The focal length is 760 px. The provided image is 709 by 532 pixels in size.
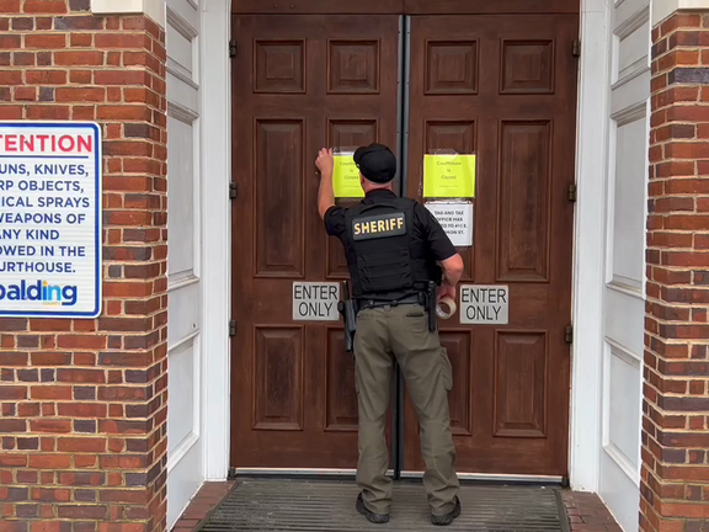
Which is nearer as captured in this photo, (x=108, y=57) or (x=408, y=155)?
(x=108, y=57)

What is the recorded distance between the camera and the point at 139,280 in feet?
11.1

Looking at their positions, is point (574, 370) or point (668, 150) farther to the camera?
point (574, 370)

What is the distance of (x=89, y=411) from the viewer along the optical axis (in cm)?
343

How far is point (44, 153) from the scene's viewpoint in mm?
3364

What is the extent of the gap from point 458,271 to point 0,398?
2279mm

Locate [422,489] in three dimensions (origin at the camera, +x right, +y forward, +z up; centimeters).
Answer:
(40, 447, -131)

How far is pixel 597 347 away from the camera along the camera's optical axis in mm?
4432

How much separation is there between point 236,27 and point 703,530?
3585mm

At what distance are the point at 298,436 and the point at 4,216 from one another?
7.07ft

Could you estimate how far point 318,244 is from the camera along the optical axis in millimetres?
4541

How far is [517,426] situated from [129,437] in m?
2.31

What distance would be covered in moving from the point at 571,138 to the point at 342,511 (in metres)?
2.49

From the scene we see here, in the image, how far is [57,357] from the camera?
342 centimetres

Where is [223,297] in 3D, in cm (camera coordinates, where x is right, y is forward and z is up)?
(-78, 454, -19)

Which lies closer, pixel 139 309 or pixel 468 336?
pixel 139 309

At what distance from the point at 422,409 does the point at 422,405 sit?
0.07ft

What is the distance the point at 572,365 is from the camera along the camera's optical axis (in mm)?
4493

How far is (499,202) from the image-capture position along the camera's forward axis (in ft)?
14.7

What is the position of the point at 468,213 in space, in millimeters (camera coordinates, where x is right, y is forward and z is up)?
(668, 4475, 307)

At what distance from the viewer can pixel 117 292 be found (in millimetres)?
3388
